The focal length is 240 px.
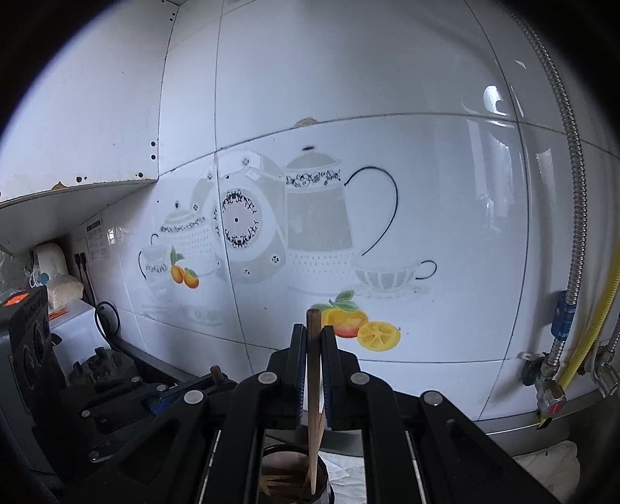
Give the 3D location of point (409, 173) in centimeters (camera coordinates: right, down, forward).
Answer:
(8.6, -8.2, 18.3)

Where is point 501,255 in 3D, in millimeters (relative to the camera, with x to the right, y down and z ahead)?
(177, -12, 169)

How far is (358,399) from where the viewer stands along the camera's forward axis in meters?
0.071

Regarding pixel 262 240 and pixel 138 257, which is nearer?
pixel 262 240

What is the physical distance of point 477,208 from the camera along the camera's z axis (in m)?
0.168

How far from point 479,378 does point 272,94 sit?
39.0cm

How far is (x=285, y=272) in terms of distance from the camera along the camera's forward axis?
0.823ft

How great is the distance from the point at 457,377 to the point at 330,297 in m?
0.177

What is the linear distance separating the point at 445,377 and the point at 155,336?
509 mm

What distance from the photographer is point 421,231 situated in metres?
0.193

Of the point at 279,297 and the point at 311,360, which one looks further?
the point at 279,297

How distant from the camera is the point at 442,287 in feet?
0.650

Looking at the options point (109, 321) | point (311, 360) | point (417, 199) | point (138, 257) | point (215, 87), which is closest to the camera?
point (311, 360)

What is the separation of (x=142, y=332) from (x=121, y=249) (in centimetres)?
19.5

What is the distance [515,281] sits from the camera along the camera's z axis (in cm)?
16.8

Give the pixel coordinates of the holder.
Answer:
[295, 477]

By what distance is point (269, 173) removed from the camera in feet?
0.745

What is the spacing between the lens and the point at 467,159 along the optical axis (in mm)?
160
